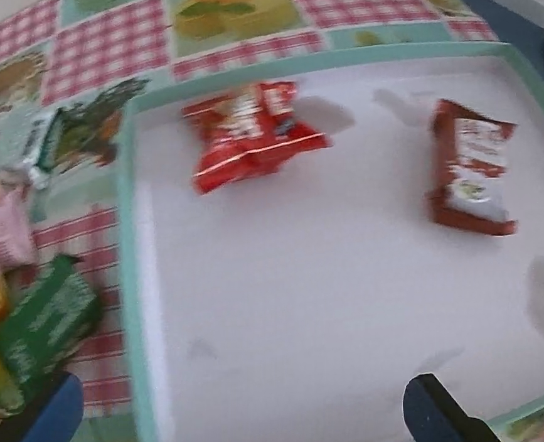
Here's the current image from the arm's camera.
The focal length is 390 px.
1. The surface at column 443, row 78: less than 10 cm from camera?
no
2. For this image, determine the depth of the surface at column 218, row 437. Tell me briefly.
Depth: 16 cm.
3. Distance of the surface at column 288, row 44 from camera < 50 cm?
yes
